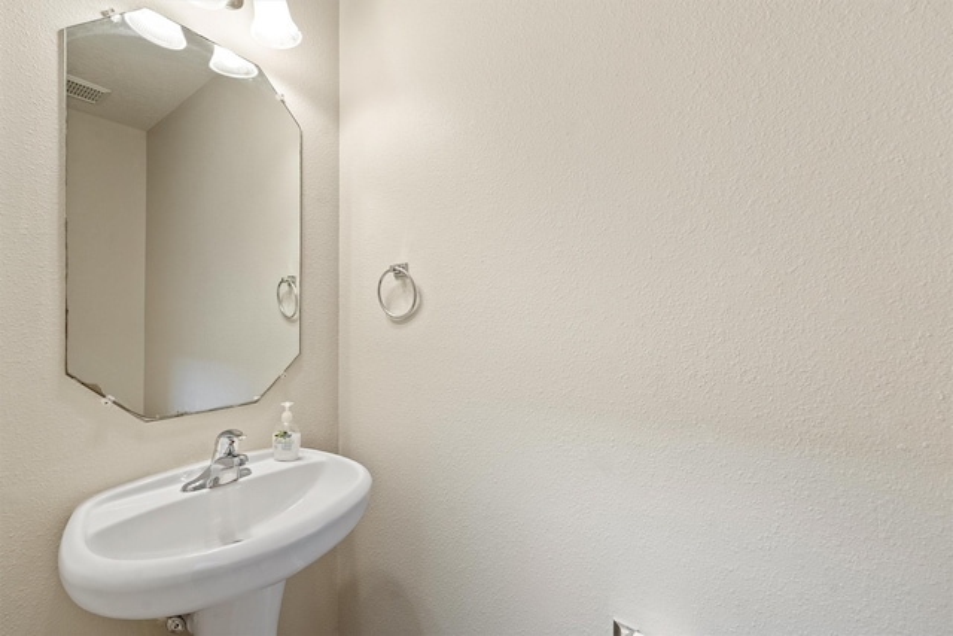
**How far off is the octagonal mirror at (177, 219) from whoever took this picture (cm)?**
124.8 cm

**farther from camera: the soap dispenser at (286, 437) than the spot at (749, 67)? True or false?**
true

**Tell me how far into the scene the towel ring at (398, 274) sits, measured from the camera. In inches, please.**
57.2 in

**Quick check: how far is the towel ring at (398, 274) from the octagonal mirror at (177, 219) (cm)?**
56.7 cm

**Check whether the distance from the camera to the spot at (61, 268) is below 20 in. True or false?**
false

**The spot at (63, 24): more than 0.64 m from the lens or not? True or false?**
true

